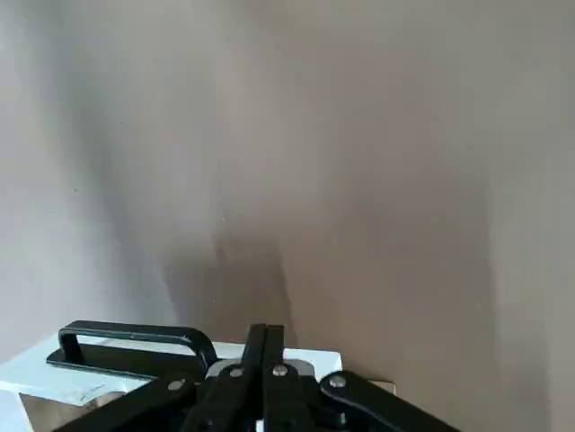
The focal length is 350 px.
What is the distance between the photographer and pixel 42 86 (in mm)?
444

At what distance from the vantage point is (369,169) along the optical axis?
0.313 meters

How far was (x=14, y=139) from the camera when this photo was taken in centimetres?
49.8

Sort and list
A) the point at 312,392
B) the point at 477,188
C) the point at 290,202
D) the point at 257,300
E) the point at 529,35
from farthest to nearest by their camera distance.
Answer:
the point at 257,300
the point at 290,202
the point at 477,188
the point at 529,35
the point at 312,392

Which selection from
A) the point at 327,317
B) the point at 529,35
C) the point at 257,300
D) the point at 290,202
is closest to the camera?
the point at 529,35

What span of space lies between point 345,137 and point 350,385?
0.247m

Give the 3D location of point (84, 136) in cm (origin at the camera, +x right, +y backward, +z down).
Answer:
(-26.2, -44.1, -10.4)

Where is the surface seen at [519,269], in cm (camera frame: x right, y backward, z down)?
(19.4, -28.9, 4.4)

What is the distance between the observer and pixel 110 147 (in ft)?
1.406

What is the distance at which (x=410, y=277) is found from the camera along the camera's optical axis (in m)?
0.329

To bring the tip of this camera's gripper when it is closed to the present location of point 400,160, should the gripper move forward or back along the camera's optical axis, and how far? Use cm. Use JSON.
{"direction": "forward", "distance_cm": 14.5}

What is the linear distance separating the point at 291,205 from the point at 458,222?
0.509ft

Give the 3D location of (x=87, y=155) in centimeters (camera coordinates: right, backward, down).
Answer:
(-26.1, -44.9, -8.1)

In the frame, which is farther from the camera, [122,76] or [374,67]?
[122,76]

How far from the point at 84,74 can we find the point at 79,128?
6.8 cm

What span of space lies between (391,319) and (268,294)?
13.8 cm

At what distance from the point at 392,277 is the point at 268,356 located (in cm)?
24.1

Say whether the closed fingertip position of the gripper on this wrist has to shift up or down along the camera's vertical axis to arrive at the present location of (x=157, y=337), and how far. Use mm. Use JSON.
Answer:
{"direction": "down", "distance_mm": 37}

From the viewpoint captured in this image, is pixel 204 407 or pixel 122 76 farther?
pixel 122 76

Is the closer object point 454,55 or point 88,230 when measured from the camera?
point 454,55

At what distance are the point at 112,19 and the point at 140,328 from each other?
325 millimetres

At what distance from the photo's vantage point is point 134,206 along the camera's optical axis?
0.444 m

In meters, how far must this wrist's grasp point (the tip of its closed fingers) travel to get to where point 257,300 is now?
0.260

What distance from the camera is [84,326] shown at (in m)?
0.302

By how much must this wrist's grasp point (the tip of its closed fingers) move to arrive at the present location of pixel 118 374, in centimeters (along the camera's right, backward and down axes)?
(-12.8, -12.1, 7.2)

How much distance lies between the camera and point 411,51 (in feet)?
0.894

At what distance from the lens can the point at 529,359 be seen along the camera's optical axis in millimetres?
308
